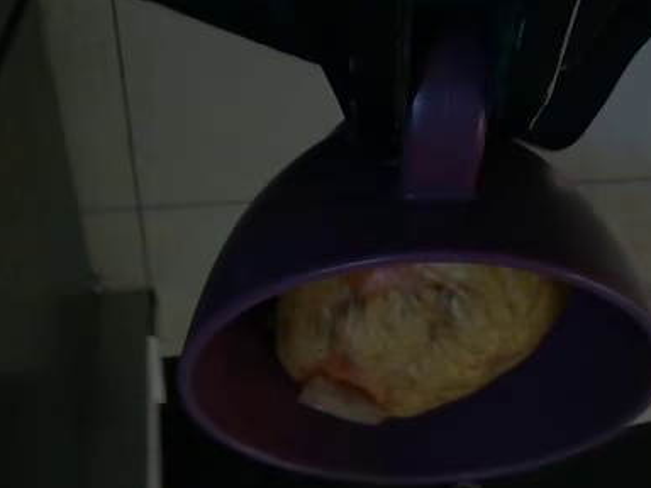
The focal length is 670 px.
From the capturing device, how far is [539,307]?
143mm

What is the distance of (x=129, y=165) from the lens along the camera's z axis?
0.92 m

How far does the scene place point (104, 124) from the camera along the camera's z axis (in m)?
0.88

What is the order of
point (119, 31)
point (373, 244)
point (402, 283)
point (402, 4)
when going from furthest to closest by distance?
point (119, 31), point (402, 283), point (373, 244), point (402, 4)

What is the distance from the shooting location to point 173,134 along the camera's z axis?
0.90 meters

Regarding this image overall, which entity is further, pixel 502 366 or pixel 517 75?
pixel 502 366

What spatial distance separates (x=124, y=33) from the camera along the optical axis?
807 millimetres

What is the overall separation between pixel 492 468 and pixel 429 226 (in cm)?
10.3

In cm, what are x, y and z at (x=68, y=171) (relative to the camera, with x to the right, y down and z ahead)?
(-33.4, -9.5, 89.6)

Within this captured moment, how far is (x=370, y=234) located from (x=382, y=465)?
98 mm

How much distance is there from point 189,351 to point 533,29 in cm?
8.6

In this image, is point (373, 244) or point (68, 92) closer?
point (373, 244)

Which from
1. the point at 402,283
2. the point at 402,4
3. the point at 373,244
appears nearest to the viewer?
the point at 402,4

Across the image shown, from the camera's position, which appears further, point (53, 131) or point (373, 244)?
point (53, 131)

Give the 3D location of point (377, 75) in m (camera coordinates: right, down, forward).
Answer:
(0.006, -0.018, 0.071)

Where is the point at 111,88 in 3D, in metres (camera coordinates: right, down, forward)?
(-0.268, -0.195, 0.855)

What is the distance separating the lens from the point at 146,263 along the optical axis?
1.03 meters

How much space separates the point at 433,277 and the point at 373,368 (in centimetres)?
3.2

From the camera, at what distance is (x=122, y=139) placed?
896 millimetres

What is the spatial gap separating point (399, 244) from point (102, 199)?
3.010 feet

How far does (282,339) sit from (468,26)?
3.89 inches

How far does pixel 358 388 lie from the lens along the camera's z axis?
0.15 m

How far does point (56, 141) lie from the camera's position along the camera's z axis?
33.08 inches
